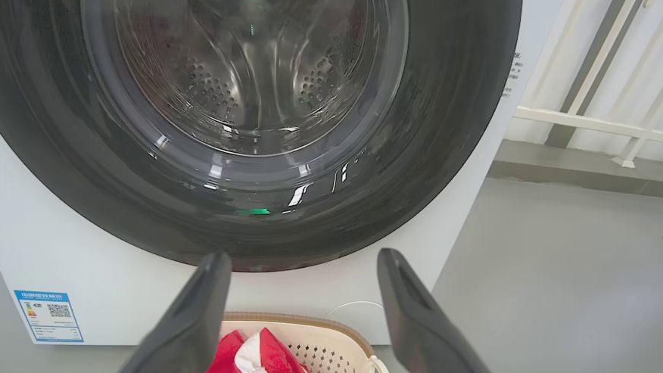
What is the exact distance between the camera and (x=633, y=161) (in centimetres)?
156.5

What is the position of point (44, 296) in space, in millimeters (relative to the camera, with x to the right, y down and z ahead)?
(-385, 147, 456)

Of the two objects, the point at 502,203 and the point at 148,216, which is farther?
the point at 502,203

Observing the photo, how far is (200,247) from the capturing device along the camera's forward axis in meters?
0.43

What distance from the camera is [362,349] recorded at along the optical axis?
0.49 m

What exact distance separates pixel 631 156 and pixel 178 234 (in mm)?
1774

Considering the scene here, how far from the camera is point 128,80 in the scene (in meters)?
0.38

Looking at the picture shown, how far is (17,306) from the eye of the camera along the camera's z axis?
457 mm

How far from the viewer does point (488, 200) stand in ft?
4.33

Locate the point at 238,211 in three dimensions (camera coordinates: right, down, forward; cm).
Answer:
(-11.2, 3.1, 44.0)

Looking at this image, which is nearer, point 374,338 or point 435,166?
point 435,166

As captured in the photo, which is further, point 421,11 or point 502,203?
point 502,203

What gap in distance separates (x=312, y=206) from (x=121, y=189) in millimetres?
217

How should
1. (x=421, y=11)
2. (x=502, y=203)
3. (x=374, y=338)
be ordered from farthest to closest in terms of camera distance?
(x=502, y=203) > (x=374, y=338) > (x=421, y=11)

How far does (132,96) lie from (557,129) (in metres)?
1.60

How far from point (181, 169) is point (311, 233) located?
0.562ft

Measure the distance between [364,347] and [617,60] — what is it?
150.4cm

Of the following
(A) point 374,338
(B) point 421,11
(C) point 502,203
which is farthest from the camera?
(C) point 502,203

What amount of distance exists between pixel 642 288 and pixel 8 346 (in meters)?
1.53

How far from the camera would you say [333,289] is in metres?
0.54

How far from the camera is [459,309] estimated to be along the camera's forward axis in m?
0.80

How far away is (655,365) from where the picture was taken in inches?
31.58

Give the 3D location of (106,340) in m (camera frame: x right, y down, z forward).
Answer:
(-0.340, 0.233, 0.517)
